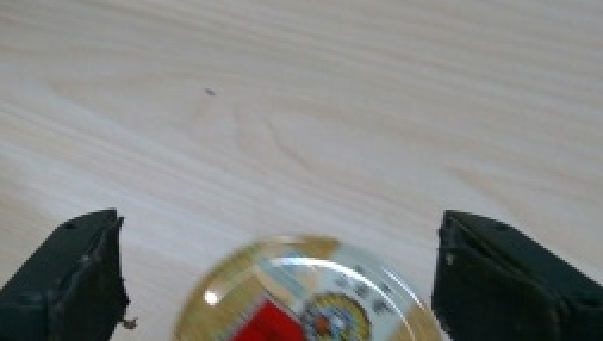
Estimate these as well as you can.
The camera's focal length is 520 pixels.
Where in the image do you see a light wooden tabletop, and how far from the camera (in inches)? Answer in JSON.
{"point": [394, 70], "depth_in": 8.7}
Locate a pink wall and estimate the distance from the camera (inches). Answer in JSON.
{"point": null, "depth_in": null}
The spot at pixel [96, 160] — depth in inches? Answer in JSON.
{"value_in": 7.2}
